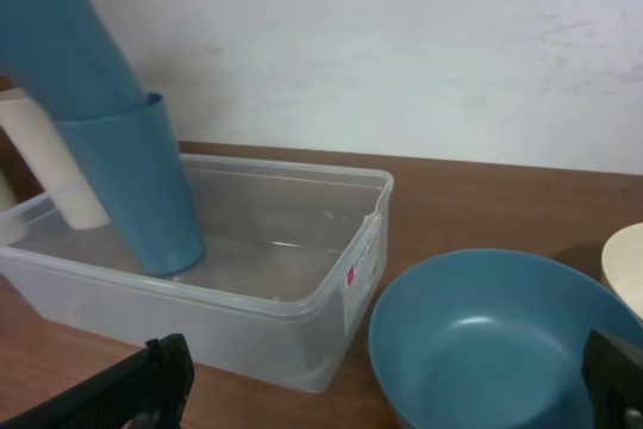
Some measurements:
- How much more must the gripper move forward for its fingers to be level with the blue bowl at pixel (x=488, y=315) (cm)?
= 17.9
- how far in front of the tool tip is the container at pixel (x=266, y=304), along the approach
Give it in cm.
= 11.1
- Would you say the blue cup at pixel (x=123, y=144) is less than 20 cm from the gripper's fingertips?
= no
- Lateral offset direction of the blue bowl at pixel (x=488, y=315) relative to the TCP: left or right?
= right
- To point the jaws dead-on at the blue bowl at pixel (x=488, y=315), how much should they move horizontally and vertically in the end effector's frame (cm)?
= right by 8.9, down by 13.4
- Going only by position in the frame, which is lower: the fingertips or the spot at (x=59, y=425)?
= the spot at (x=59, y=425)
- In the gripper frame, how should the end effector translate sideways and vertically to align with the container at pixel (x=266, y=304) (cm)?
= left by 6.6, down by 7.1
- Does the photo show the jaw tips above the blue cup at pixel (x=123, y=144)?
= no
